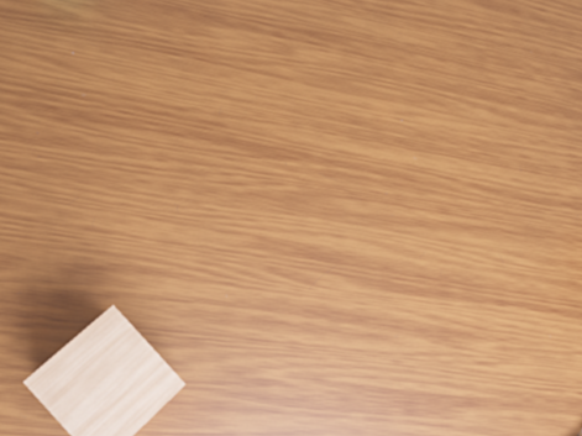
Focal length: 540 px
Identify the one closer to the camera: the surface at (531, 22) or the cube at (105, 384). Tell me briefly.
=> The cube at (105, 384).
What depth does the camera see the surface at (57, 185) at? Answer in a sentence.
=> I'd say 25.5 cm.
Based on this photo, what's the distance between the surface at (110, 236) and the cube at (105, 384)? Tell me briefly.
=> 8.1 cm
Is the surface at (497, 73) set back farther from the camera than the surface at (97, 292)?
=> yes
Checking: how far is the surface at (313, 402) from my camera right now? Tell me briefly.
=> 26.1 cm from the camera.
